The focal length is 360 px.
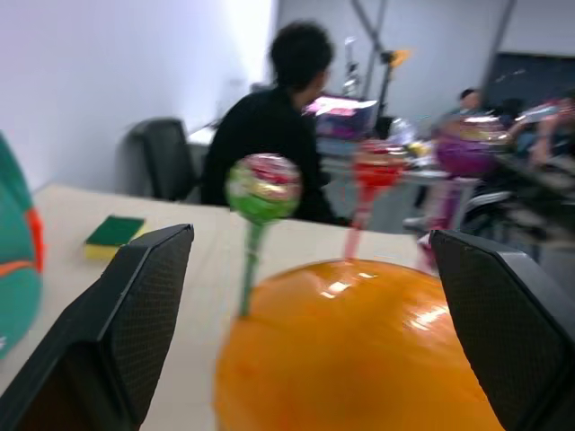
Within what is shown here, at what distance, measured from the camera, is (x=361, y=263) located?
0.572 feet

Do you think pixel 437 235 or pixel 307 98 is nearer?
pixel 437 235

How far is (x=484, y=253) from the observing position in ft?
0.257

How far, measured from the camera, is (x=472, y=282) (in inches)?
3.24

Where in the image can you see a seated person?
(269, 144)

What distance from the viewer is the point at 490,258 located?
0.248 feet

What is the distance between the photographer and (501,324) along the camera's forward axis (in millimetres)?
71

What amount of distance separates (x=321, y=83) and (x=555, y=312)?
42.35 inches

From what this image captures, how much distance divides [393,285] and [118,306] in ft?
0.373

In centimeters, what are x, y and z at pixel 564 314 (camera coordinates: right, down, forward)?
(4.9, 1.7, 6.2)

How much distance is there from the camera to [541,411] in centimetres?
6.2

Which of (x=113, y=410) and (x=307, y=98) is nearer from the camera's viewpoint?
(x=113, y=410)

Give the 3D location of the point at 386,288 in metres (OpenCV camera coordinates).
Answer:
(0.041, 0.029, 0.145)

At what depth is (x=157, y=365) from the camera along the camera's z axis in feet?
0.251

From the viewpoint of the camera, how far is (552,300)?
0.064 metres

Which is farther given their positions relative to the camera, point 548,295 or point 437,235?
point 437,235
